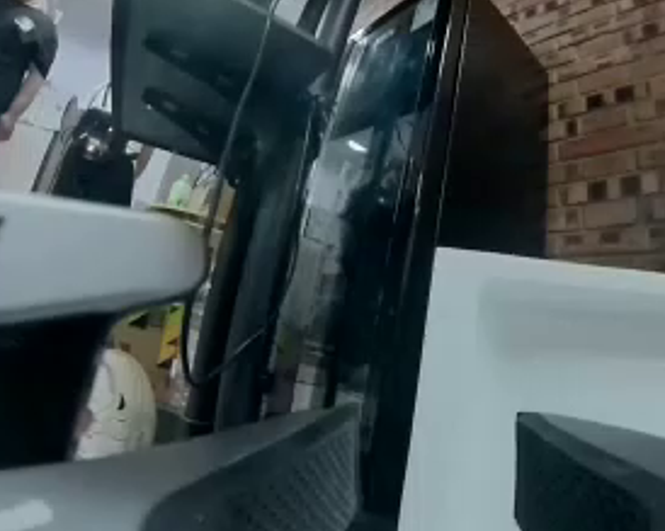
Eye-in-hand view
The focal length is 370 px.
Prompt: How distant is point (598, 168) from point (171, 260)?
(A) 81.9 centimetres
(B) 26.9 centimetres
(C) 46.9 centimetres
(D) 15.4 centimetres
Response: (A)

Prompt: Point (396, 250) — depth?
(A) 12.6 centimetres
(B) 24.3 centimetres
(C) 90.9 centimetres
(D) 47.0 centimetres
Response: (D)

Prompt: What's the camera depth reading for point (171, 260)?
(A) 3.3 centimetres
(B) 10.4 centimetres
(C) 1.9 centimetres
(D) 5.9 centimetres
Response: (B)

